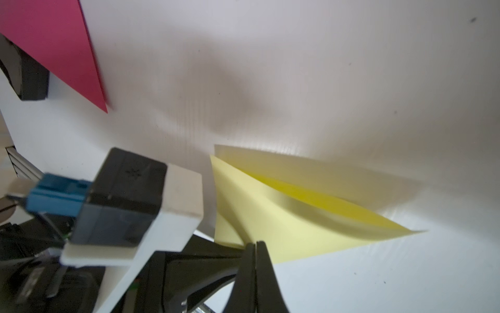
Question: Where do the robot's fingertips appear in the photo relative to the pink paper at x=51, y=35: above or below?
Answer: In the photo, the robot's fingertips are below the pink paper at x=51, y=35.

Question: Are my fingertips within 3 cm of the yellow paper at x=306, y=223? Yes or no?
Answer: No

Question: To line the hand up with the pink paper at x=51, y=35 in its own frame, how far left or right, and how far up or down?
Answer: It's 220 mm to the left and 110 mm up.

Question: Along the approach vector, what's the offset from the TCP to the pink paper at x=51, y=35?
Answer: About 157 mm, forward only.

